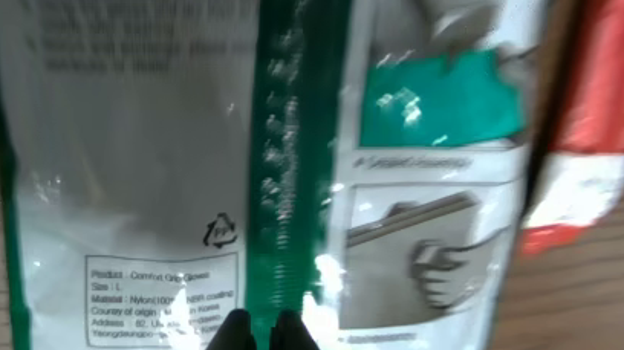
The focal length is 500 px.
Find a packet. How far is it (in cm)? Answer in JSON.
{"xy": [265, 40], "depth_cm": 10.1}
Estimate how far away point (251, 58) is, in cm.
10.1
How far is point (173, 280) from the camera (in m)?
0.110
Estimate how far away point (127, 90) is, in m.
0.097
